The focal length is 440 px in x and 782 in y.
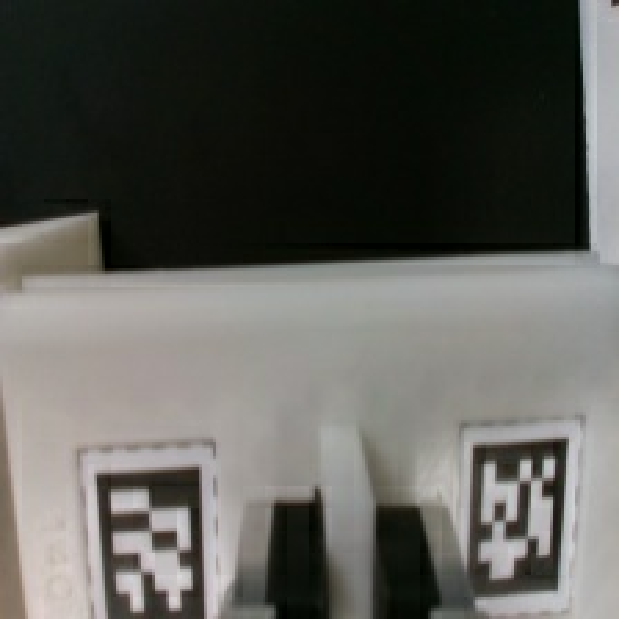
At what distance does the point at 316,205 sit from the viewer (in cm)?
14.4

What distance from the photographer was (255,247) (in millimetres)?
144

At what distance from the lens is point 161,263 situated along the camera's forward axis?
0.469 ft

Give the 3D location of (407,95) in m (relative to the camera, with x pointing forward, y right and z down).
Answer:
(0.143, 0.031, -0.039)

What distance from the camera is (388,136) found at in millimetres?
144

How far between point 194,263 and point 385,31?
75 millimetres

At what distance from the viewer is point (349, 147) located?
14.3 centimetres

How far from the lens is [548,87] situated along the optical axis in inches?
5.76

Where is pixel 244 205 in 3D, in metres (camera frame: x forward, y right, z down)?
(0.143, -0.023, -0.018)

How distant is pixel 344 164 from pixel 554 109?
0.235 ft

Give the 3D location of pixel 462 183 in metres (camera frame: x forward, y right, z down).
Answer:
(0.148, 0.050, -0.023)

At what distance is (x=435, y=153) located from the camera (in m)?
0.146

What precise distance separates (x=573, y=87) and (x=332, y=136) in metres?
0.082

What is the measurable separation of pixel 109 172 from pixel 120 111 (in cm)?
1.1

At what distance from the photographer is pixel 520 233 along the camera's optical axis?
151mm

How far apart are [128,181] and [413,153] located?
92mm

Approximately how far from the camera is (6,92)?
0.133 metres
